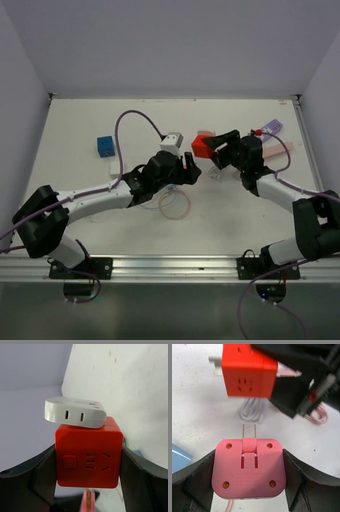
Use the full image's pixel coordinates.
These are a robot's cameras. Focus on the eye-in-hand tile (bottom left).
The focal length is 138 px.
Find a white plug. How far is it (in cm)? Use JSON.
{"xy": [75, 412], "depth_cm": 10.9}
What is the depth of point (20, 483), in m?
0.06
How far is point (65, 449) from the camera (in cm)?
11.9
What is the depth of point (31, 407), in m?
0.82
